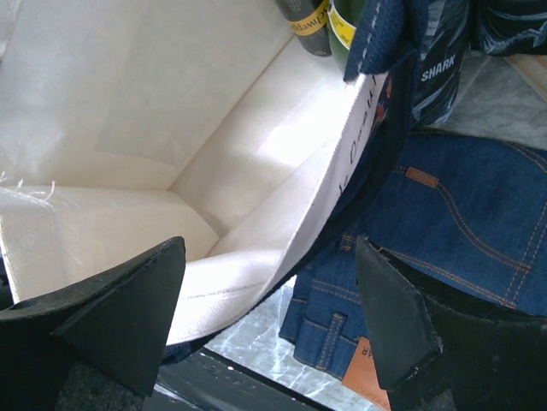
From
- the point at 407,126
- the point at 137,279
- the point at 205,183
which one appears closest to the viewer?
the point at 137,279

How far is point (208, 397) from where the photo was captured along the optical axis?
1.296 feet

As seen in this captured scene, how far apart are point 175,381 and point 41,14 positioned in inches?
15.43

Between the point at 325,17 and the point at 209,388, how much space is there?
41.4cm

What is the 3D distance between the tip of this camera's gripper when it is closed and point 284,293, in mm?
239

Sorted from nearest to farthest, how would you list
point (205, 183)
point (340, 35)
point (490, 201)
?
point (340, 35) → point (490, 201) → point (205, 183)

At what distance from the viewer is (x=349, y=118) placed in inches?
5.16

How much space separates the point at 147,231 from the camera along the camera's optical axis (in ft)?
0.949

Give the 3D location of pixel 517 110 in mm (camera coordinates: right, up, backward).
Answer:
(224, 87, -312)

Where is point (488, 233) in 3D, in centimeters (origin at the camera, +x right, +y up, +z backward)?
(18.2, -2.6, -29.0)

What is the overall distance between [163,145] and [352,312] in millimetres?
258

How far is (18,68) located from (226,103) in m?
0.212

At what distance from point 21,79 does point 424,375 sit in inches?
10.37

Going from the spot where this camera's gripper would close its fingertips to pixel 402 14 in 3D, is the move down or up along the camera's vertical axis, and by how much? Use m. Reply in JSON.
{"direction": "up", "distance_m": 0.083}

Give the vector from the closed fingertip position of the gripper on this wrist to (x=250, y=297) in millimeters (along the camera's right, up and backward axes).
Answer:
(-10, -31, -28)

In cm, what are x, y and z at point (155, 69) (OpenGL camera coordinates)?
(-10.7, 11.6, -29.2)

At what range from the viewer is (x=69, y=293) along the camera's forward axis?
84mm

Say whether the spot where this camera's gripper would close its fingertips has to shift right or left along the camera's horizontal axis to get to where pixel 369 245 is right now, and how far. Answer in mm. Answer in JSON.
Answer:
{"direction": "right", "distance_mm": 40}

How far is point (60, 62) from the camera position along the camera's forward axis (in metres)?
0.220

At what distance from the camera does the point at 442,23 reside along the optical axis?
0.611 feet

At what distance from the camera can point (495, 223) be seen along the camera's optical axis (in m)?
0.288

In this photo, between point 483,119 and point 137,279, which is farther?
point 483,119

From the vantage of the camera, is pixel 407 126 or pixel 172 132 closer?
pixel 407 126

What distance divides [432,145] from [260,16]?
212 mm

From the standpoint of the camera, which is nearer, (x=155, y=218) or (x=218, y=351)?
(x=155, y=218)

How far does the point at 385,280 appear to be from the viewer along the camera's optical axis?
0.346 ft

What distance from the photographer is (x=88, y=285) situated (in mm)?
90
